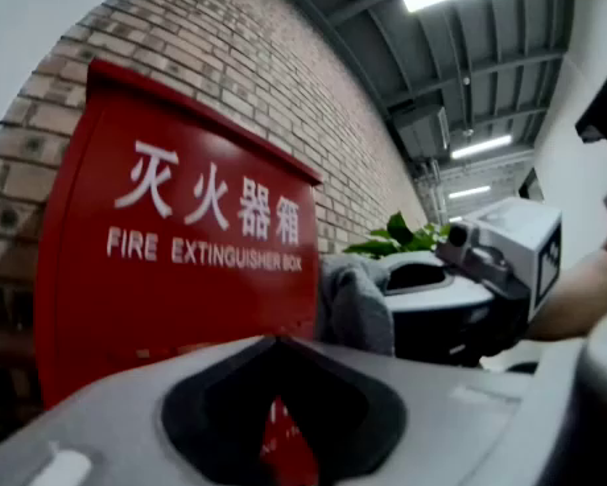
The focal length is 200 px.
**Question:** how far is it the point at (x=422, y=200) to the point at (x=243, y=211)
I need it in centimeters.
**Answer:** 489.8

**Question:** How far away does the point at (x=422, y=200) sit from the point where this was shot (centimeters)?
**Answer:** 418.1

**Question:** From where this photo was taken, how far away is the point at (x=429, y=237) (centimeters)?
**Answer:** 50.7

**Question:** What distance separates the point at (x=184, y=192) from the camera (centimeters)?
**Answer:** 16.0

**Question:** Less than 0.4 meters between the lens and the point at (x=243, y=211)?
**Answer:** Yes.

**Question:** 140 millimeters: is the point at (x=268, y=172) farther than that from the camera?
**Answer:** Yes.

